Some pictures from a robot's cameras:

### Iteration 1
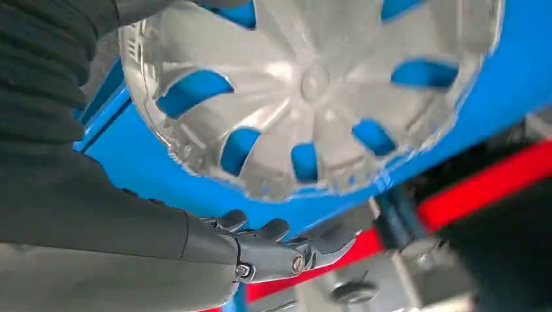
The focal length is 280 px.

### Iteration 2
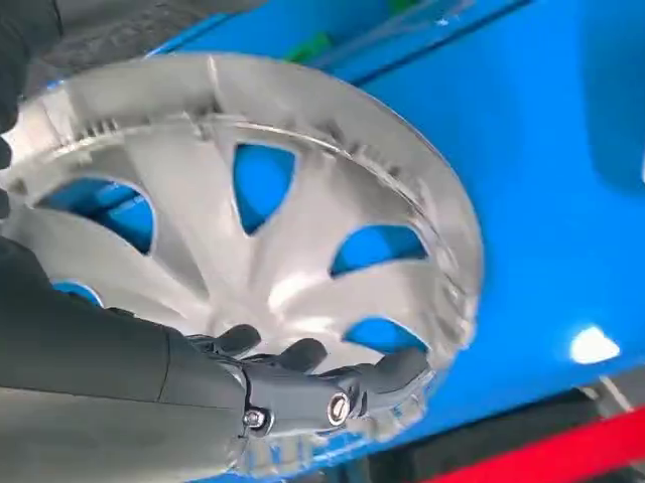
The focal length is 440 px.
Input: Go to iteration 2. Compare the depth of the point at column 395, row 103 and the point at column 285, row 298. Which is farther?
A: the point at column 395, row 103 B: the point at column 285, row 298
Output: B: the point at column 285, row 298
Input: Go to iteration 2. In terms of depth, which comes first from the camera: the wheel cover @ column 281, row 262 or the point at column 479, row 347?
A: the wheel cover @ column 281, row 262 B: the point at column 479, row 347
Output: A: the wheel cover @ column 281, row 262
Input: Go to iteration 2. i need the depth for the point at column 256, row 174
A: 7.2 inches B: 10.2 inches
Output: B: 10.2 inches
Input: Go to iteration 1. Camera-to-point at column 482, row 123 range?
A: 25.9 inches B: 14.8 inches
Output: B: 14.8 inches
